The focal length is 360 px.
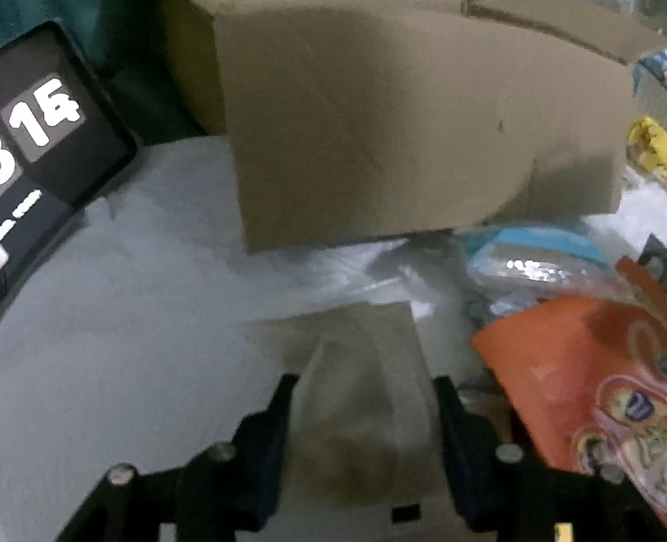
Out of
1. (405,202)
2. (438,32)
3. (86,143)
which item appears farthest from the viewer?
(86,143)

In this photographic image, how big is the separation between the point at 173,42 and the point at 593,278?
370mm

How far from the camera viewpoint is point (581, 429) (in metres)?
0.097

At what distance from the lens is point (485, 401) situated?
0.440 ft

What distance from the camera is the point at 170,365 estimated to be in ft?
0.513

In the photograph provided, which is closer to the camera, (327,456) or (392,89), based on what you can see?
(327,456)

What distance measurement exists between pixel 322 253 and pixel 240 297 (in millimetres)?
52

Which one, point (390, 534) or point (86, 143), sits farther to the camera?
point (86, 143)

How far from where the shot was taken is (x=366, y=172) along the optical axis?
153 millimetres

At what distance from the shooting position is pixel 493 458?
6.9cm

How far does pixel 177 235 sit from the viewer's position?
0.217 metres

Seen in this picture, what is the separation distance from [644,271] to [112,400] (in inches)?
10.69

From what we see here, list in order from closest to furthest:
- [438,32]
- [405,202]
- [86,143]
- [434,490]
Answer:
1. [434,490]
2. [438,32]
3. [405,202]
4. [86,143]

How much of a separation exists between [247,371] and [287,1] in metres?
0.160

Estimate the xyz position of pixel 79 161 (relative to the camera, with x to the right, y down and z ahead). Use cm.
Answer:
(-20.3, -9.1, 22.1)

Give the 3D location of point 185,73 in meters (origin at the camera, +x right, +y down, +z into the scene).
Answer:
(-0.145, -0.192, 0.285)

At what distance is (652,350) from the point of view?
0.330 feet

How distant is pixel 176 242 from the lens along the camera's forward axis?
21.2 centimetres

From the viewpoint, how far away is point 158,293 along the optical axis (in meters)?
0.186

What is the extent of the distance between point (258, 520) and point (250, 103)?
138 mm

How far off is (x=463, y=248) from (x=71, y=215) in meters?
0.269

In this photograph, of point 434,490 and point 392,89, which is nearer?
point 434,490

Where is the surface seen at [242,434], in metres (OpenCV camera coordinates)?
(-0.025, 0.043, 0.086)
